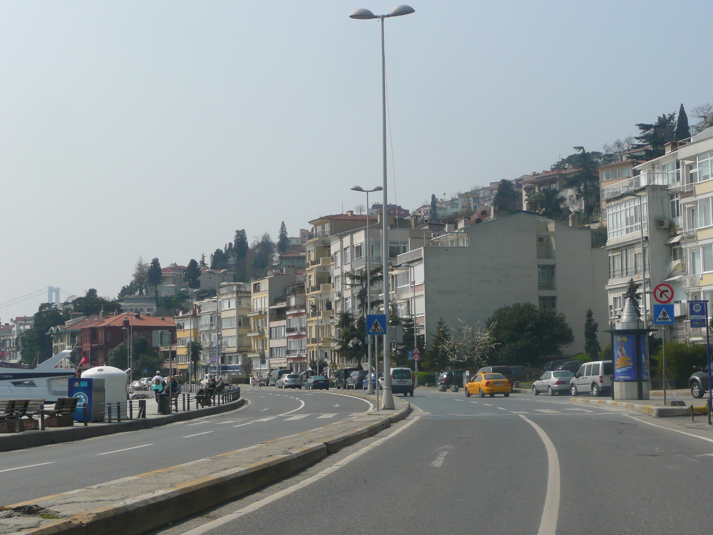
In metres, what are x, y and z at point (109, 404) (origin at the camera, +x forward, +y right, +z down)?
(27.67, -8.30, 4.61)

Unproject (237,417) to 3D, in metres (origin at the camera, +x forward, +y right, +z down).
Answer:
(33.12, -4.81, 6.06)

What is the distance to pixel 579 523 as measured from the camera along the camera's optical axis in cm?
770

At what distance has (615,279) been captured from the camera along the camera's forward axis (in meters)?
64.8

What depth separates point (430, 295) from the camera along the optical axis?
78321 millimetres

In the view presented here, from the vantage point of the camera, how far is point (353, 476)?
1111 centimetres

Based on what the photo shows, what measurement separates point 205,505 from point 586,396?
37892 millimetres

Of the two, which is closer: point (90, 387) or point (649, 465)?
point (649, 465)

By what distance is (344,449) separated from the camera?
49.1 ft

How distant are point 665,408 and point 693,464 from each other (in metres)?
12.7

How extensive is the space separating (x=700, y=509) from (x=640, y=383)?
26.3 metres

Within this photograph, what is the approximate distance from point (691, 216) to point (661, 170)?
9564 mm

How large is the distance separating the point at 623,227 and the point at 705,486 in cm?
5690

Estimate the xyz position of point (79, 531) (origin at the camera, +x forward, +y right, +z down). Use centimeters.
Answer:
(649, -218, 208)

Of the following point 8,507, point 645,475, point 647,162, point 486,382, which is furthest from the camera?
point 647,162

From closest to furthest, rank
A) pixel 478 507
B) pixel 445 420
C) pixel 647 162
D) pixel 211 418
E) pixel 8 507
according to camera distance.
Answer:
pixel 8 507, pixel 478 507, pixel 445 420, pixel 211 418, pixel 647 162

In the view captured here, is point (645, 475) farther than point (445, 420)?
No

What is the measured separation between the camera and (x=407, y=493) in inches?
378

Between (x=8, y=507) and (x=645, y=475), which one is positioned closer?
(x=8, y=507)

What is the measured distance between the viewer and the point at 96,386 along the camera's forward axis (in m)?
27.1

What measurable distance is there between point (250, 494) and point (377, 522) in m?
2.37

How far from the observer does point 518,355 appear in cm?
7219

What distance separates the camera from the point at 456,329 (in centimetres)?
7747
